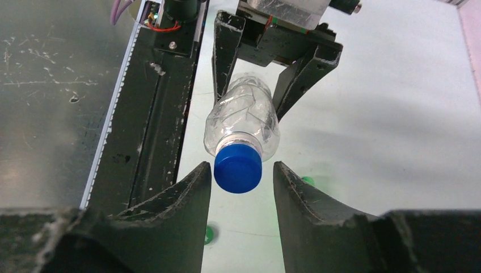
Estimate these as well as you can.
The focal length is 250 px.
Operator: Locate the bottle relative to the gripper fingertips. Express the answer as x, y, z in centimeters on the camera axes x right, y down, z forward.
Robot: (0.0, -1.8, 1.1)
